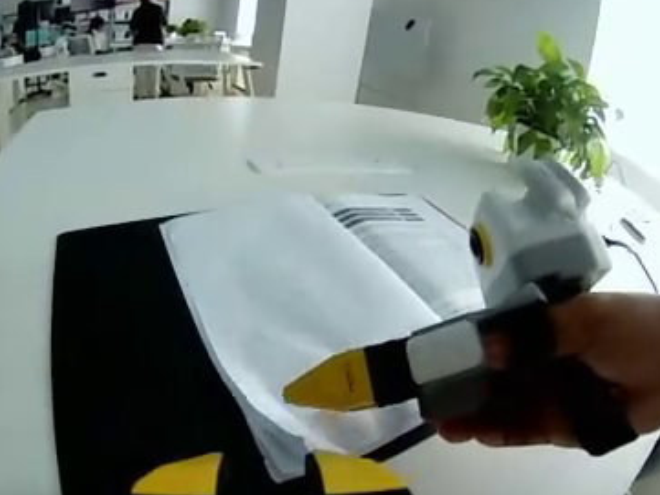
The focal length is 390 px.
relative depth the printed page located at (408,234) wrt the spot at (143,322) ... 178 mm
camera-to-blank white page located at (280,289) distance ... 319 mm
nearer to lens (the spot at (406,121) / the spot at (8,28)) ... the spot at (406,121)
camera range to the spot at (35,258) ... 291 mm
